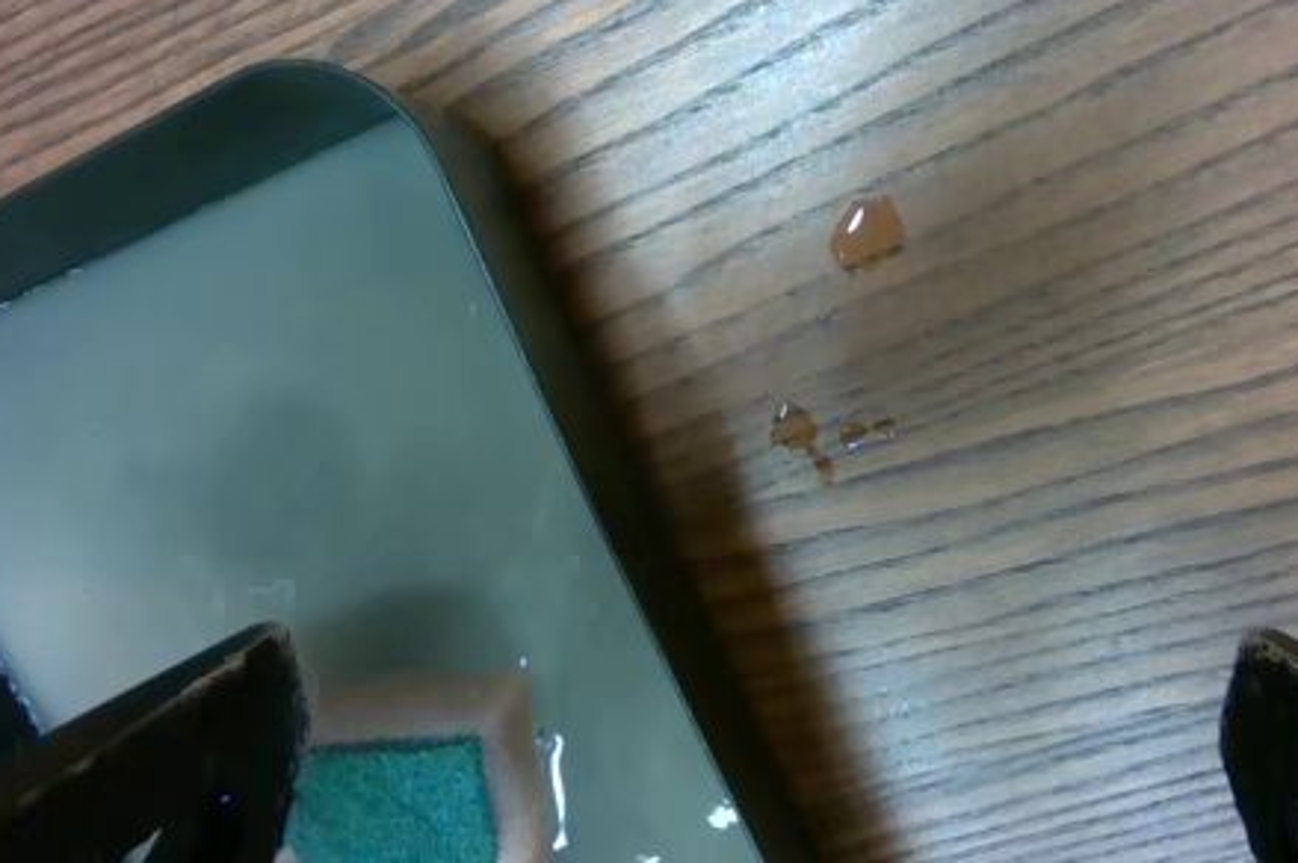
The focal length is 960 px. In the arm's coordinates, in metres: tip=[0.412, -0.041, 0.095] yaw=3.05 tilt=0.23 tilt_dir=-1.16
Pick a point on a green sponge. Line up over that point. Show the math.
Green sponge: pixel (391, 793)
Where the gripper would land: (818, 389)
Offset right in the picture: about -0.083 m
Offset up in the picture: about -0.081 m
Picture right, in the arm's axes = (cos(yaw), sin(yaw)) = (cos(3.05), sin(3.05)) = (-0.996, 0.091)
Picture up, in the arm's axes = (-sin(yaw), cos(yaw)) = (-0.091, -0.996)
Move = offset right * picture right + offset up * picture up = -0.083 * (-0.996, 0.091) + (-0.081) * (-0.091, -0.996) = (0.090, 0.073) m
Goal = tip + move = (0.412, -0.041) + (0.090, 0.073) = (0.502, 0.032) m
Length of the move = sqrt(0.090^2 + 0.073^2) = 0.116 m
Lined up before moving (within 0.02 m)? 0.116 >= 0.02, so no
